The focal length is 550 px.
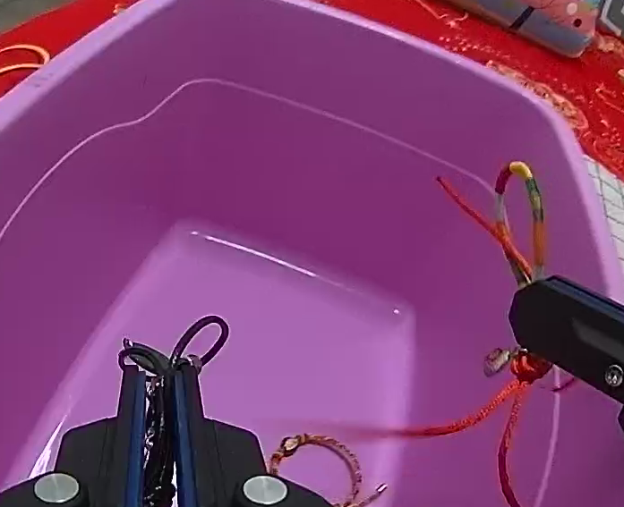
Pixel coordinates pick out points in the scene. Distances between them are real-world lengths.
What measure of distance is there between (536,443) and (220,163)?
0.270 m

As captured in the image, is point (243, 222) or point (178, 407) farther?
point (243, 222)

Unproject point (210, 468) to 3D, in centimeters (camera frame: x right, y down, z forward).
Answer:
(-1.5, 3.5, 8.4)

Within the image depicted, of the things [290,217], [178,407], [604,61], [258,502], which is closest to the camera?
[258,502]

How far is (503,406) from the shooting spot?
0.248m

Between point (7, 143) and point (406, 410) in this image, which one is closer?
point (7, 143)

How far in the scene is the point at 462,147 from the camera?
1.102 ft

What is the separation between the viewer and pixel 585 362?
123 millimetres

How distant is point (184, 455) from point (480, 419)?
212 mm

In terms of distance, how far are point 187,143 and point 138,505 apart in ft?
0.994

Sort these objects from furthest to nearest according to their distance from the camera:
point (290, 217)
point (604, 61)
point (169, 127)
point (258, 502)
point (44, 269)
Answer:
point (604, 61) → point (290, 217) → point (169, 127) → point (44, 269) → point (258, 502)

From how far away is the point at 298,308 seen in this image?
1.266 ft

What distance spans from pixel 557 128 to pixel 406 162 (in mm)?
104

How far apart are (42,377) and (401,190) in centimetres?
24.9

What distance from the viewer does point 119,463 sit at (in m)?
0.081

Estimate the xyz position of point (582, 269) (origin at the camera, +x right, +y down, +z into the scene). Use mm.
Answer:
(123, 7, 225)

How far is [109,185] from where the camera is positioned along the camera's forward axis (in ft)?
0.876

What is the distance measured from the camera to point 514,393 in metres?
0.244

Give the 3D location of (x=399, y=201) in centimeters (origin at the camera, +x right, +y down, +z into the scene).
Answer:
(6.0, -3.4, 36.7)

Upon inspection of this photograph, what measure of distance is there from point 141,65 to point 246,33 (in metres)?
0.084

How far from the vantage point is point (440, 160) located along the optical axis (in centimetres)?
34.5

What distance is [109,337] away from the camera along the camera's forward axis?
1.043 feet

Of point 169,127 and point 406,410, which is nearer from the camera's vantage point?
point 169,127
